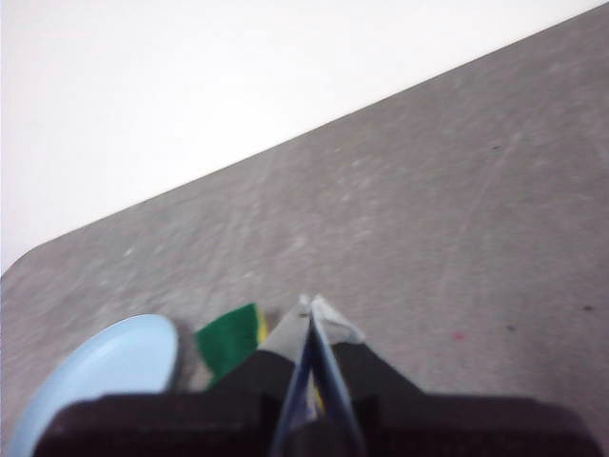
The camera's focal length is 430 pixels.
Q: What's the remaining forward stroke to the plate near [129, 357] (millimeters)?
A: 291 millimeters
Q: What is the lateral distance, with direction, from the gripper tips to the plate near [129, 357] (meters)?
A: 0.208 meters left
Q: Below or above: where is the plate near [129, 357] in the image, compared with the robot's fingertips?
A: below
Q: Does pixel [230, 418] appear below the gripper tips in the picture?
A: yes
